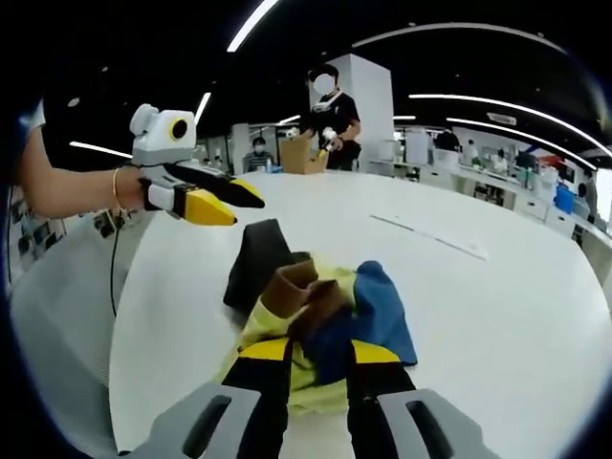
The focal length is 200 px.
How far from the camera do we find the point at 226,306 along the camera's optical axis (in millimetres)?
226

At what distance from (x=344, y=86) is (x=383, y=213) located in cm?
277.2

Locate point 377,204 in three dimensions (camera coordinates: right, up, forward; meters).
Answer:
(0.182, 0.125, 0.574)

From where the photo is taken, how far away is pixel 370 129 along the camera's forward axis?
8.097ft

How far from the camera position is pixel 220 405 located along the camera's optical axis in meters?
0.05

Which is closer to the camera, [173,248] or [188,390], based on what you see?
[188,390]

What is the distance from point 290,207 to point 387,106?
10.115 ft

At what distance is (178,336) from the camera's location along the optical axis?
0.583 ft

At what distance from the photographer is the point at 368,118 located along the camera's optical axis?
7.842 ft

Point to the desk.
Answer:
[498, 316]

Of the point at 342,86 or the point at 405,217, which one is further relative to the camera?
the point at 342,86

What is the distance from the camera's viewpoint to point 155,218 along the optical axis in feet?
2.15

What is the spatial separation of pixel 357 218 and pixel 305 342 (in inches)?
14.85

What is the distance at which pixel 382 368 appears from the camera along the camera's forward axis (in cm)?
7.5

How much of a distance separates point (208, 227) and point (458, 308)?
0.55 meters

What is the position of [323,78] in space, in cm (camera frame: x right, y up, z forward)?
(5.9, 125.3, 113.2)

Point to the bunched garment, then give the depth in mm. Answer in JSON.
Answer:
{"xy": [316, 316], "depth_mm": 139}

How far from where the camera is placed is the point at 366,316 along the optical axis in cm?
13.4

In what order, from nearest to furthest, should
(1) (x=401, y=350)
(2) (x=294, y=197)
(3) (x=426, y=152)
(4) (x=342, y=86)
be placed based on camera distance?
1. (1) (x=401, y=350)
2. (2) (x=294, y=197)
3. (3) (x=426, y=152)
4. (4) (x=342, y=86)
